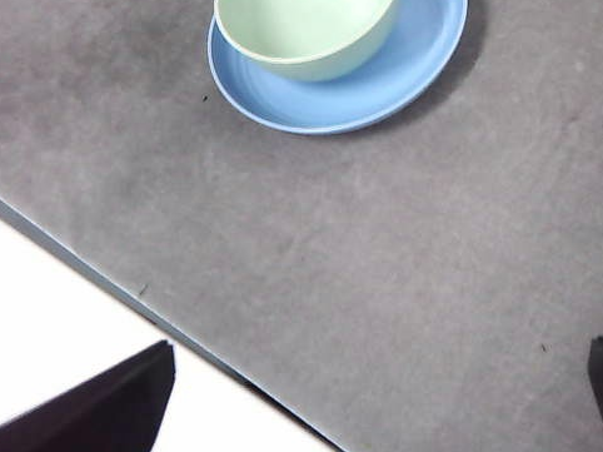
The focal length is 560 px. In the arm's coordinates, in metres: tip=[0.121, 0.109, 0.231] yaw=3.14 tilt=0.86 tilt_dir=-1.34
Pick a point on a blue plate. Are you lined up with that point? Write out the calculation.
Blue plate: at (355, 100)
Where the gripper would land if lowered vertically: (481, 443)
Error right in the picture ≈ -0.071 m
Error up in the picture ≈ 0.231 m
Picture right, in the arm's axes = (cos(yaw), sin(yaw)) = (cos(3.14), sin(3.14)) = (-1.000, 0.002)
Picture up, in the arm's axes = (-sin(yaw), cos(yaw)) = (-0.002, -1.000)
Move = error right * picture right + error up * picture up = -0.071 * (-1.000, 0.002) + 0.231 * (-0.002, -1.000) = (0.071, -0.231) m
Target = tip + move = (0.121, 0.109) + (0.071, -0.231) = (0.192, -0.122) m
Distance to move = sqrt(0.071^2 + (-0.231)^2) = 0.242 m
Lined up (within 0.02 m)? 0.242 >= 0.02, so no
